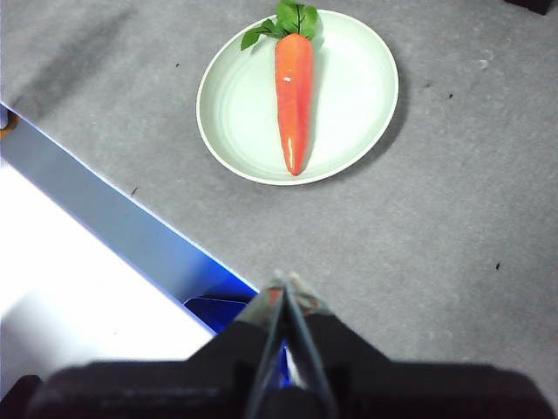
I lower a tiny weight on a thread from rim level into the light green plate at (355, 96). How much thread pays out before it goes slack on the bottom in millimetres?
~24 millimeters
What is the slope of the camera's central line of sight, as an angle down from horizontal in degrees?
~68 deg
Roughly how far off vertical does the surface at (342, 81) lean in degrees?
~88 deg
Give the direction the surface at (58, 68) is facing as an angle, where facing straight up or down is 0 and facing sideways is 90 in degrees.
~0 deg
